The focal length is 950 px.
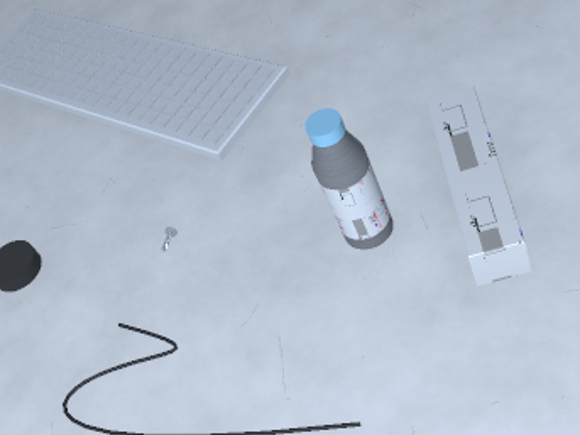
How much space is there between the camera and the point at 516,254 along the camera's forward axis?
2.471ft

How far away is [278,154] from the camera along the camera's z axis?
0.956 meters

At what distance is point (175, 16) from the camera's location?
1.168 metres

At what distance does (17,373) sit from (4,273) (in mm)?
117

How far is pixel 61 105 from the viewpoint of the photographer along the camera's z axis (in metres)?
1.111

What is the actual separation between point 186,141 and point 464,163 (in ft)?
1.036

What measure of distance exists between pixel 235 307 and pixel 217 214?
11.9 centimetres

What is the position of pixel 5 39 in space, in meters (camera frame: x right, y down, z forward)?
(-0.369, -0.231, 1.237)

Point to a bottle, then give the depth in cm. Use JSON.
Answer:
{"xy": [349, 181], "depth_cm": 77.6}

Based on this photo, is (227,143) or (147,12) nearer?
(227,143)

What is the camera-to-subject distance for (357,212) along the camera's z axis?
0.804 metres

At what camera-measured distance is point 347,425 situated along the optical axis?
73.5 centimetres

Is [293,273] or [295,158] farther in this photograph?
[295,158]

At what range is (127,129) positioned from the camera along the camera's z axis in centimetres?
105.3

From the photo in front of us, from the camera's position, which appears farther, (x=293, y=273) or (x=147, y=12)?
(x=147, y=12)

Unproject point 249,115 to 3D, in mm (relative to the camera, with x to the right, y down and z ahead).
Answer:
(-42, -106, 990)

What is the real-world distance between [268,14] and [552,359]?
1.857ft

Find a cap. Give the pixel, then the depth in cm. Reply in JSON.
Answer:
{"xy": [14, 266], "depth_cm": 95.6}

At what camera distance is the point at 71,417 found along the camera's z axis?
82.9 cm
